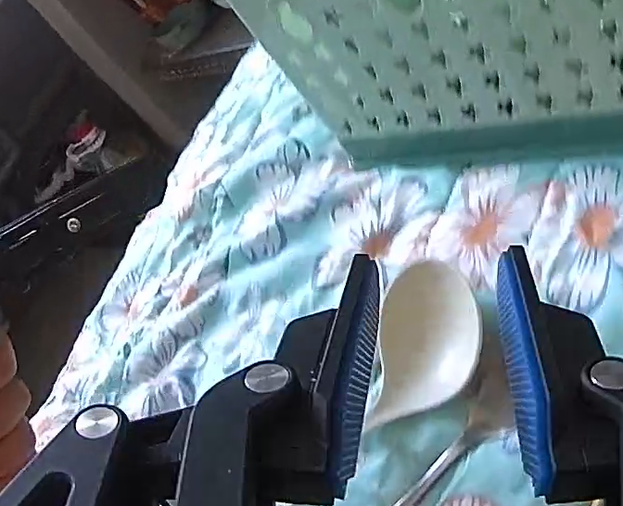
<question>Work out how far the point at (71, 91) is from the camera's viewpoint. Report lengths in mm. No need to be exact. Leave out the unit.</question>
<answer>1509</answer>
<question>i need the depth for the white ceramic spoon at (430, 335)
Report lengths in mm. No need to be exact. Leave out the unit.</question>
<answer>234</answer>
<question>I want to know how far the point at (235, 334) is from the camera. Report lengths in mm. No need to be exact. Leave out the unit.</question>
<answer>316</answer>
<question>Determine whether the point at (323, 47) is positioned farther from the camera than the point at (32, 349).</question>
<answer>no</answer>
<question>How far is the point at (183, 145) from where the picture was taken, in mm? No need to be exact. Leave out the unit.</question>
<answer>1254</answer>
